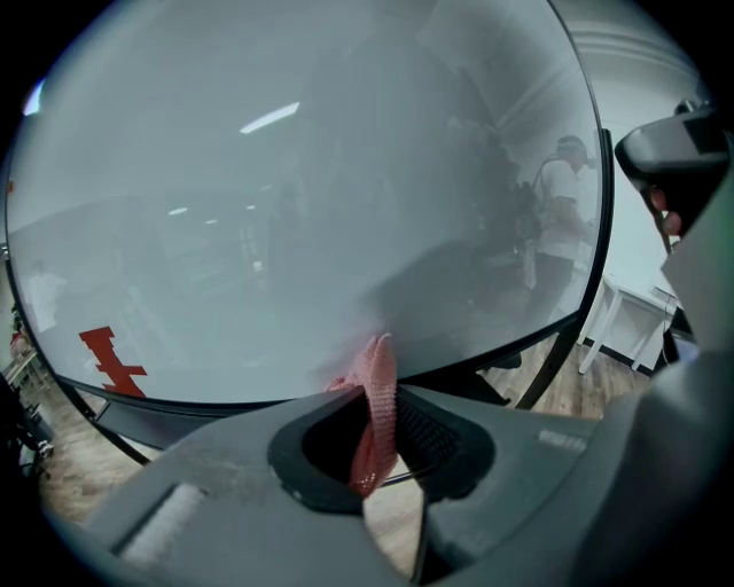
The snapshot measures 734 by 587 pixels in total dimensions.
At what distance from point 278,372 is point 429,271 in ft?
0.394

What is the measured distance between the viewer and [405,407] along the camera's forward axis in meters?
0.087

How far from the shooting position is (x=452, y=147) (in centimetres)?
8.0

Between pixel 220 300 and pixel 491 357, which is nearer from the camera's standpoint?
pixel 220 300

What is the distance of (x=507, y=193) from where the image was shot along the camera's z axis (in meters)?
0.098

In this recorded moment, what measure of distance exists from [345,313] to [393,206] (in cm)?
6.7

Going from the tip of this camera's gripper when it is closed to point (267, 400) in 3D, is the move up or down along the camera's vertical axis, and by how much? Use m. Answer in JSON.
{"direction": "down", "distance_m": 0.033}

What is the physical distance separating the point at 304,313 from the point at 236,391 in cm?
9.0

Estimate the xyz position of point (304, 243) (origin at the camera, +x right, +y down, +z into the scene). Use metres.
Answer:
(-0.034, -0.028, 0.086)

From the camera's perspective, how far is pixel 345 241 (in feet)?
0.297

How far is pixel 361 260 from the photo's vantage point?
9.5 cm

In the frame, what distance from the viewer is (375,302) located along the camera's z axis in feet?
0.339

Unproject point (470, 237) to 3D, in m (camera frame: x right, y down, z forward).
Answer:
(0.067, -0.039, 0.103)

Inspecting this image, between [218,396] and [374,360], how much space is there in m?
0.132

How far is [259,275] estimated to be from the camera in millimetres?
87

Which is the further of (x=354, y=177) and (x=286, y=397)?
(x=286, y=397)

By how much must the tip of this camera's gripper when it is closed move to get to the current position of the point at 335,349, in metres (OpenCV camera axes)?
(-0.030, -0.019, 0.000)

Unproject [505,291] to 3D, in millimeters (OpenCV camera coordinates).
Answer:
(111, -4, 121)

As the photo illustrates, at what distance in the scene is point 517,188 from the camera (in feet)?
0.320

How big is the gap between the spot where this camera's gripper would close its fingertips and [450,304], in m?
0.068

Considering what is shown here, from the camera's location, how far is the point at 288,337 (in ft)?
0.328

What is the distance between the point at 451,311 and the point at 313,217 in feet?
0.344

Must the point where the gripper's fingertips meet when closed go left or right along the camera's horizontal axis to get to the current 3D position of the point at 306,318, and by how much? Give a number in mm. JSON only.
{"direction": "left", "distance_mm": 45}

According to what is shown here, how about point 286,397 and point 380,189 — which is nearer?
point 380,189

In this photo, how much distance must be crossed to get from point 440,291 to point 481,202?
6.8cm
